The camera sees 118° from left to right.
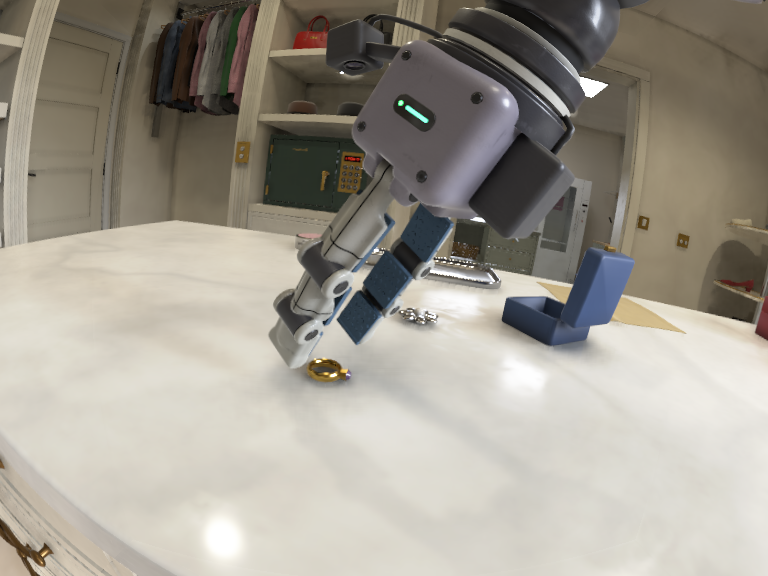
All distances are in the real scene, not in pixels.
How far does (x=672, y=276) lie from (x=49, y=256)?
117.09 inches

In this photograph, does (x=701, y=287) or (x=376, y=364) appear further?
(x=701, y=287)

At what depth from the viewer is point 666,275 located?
204.7cm

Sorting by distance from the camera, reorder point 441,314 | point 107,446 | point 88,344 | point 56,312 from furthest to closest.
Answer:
point 441,314 → point 56,312 → point 88,344 → point 107,446

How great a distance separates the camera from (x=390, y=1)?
5.235 ft

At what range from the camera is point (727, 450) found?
0.153 meters

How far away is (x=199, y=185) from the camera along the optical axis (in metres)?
2.568

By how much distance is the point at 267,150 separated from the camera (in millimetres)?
1989

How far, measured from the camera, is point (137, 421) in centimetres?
14.0

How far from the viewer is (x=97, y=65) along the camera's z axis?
1650 millimetres

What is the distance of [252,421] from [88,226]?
2738 millimetres

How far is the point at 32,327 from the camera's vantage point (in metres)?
0.189

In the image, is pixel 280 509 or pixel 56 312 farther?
pixel 56 312

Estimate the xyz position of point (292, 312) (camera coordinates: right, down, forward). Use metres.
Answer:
(-0.042, 0.011, 0.167)

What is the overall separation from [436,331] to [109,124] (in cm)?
280.0

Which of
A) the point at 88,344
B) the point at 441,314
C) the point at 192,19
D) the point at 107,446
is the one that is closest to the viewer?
the point at 107,446

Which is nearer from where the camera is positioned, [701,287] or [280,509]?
[280,509]

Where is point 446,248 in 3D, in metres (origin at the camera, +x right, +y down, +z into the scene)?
(0.394, -0.249, 2.315)

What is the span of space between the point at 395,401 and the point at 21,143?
189.1 cm

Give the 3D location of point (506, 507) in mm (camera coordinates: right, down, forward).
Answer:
(50, 89, 127)

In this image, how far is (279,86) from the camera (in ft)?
6.293

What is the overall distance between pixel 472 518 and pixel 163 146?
3.111 meters

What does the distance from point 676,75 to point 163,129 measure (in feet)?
12.437
